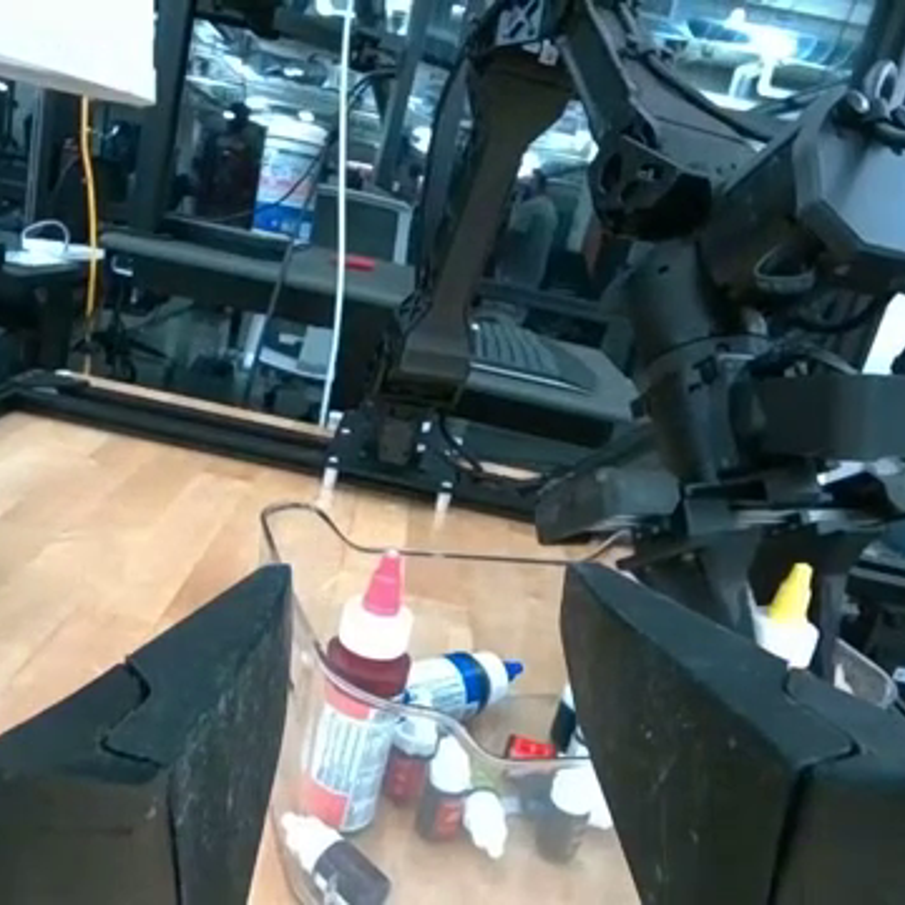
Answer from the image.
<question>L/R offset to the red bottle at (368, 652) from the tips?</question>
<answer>The horizontal offset in the image from the tool tip to the red bottle at (368, 652) is 8 mm to the left.</answer>
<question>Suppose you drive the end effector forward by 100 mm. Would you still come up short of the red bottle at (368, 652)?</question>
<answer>Yes.</answer>
